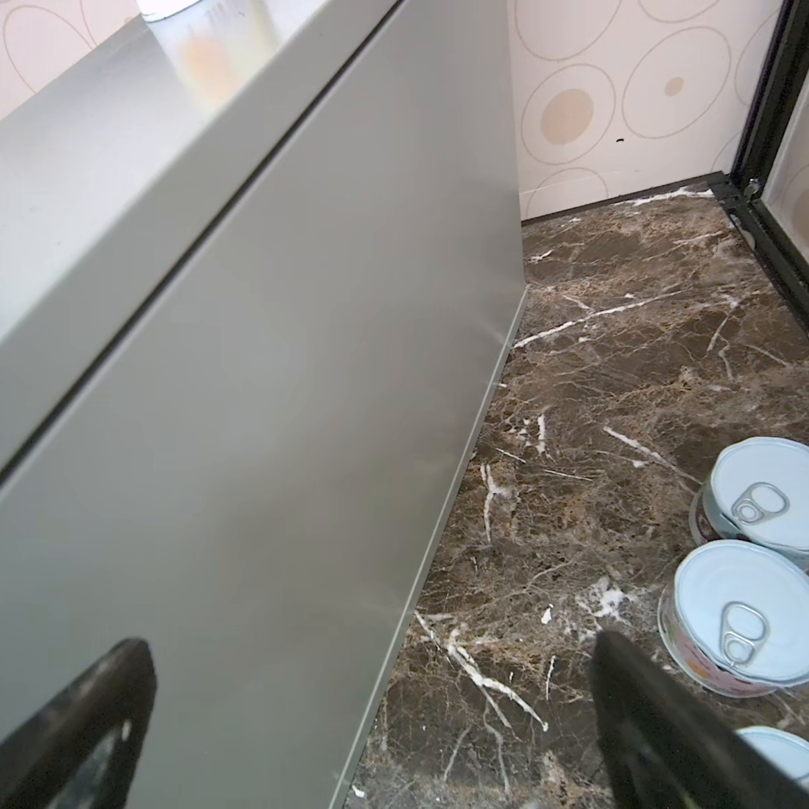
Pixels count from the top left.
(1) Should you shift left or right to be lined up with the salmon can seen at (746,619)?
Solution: It's right for the salmon can seen at (746,619).
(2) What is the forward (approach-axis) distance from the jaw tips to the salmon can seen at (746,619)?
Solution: Around 117 mm to go.
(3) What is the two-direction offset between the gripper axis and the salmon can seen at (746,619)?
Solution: Move the gripper 220 mm right and 137 mm down.
